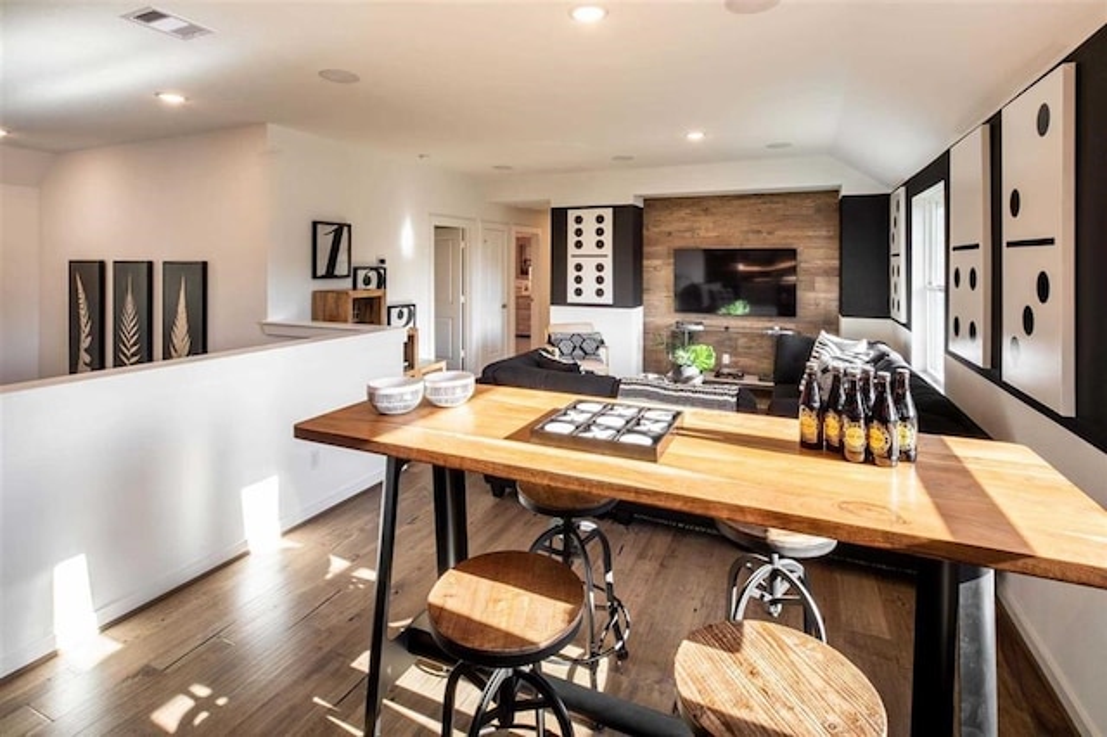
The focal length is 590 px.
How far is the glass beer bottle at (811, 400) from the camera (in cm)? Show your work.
Endpoints: (810, 362), (813, 450)
Physical size ~ 22.6 cm
Size in pixels = sqrt((813 - 810)**2 + (450 - 362)**2) = 88 px
Depth = focal length * physical size / size in pixels = 590 * 22.6 / 88 = 151.5 cm
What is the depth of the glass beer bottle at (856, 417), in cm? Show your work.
Endpoints: (854, 371), (854, 462)
Physical size ~ 21.9 cm
Size in pixels = 462 - 371 = 91 px
Depth = focal length * physical size / size in pixels = 590 * 21.9 / 91 = 142.0 cm
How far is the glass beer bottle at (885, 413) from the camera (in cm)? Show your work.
Endpoints: (880, 372), (883, 466)
Physical size ~ 21.9 cm
Size in pixels = sqrt((883 - 880)**2 + (466 - 372)**2) = 94 px
Depth = focal length * physical size / size in pixels = 590 * 21.9 / 94 = 137.5 cm
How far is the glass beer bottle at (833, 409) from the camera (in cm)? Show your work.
Endpoints: (835, 367), (831, 451)
Physical size ~ 21.0 cm
Size in pixels = sqrt((835 - 831)**2 + (451 - 367)**2) = 84 px
Depth = focal length * physical size / size in pixels = 590 * 21.0 / 84 = 147.5 cm
